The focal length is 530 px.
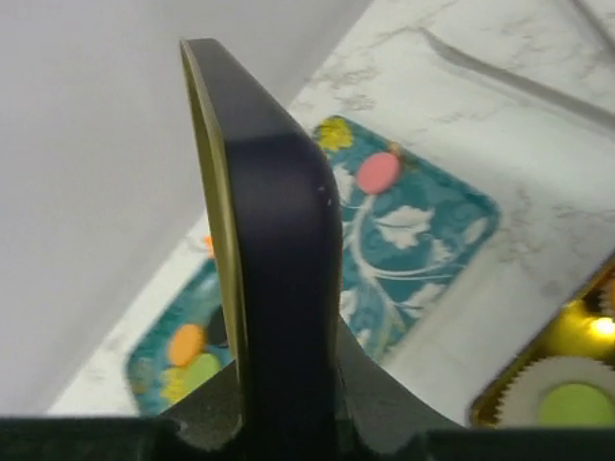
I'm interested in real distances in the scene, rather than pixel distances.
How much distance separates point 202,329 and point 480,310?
0.957 feet

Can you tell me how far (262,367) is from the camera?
0.07 m

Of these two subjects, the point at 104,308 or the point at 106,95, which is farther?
the point at 104,308

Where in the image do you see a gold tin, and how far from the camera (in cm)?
(503, 400), 31.0 cm

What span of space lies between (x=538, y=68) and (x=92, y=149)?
1.533 feet

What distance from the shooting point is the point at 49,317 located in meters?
0.66

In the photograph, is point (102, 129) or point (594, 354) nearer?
point (594, 354)

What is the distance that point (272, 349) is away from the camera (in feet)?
0.24

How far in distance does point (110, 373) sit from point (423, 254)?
0.42 m

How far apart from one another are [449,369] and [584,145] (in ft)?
0.65

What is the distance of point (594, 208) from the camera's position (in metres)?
0.37

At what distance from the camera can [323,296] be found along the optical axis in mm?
71

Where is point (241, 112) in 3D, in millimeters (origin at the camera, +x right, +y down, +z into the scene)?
(-10, -18, 83)

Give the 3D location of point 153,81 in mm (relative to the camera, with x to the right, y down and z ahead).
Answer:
(-174, -167, 607)

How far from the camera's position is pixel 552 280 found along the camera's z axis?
36.6cm

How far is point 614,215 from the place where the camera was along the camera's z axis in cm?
36.2

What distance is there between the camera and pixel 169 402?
53.6 cm

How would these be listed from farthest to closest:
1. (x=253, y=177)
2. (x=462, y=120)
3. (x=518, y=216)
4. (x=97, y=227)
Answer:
(x=97, y=227)
(x=462, y=120)
(x=518, y=216)
(x=253, y=177)
